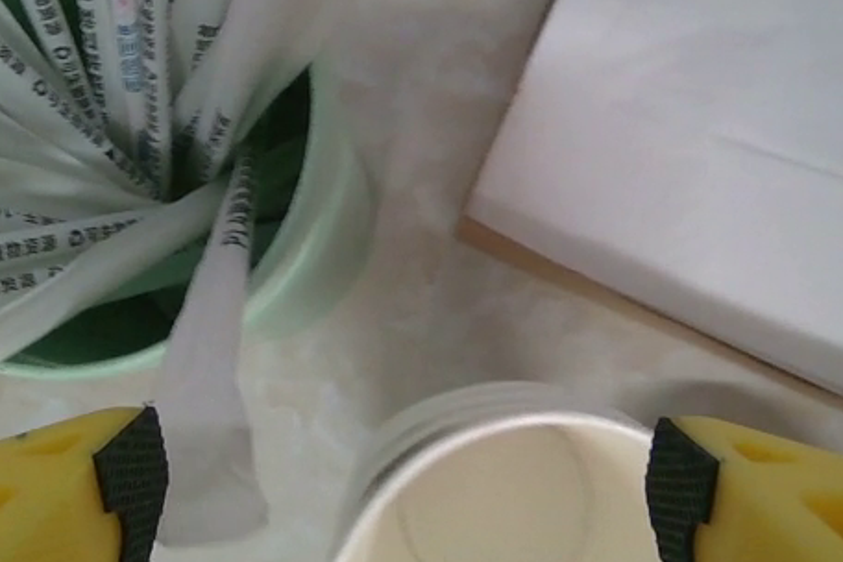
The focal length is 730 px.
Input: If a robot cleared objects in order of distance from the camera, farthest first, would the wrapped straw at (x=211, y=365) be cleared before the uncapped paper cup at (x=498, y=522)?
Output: no
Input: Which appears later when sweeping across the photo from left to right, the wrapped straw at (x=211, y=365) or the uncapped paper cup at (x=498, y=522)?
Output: the uncapped paper cup
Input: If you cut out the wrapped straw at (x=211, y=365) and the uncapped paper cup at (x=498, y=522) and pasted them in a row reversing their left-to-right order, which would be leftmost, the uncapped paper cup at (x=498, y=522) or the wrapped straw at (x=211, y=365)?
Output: the uncapped paper cup
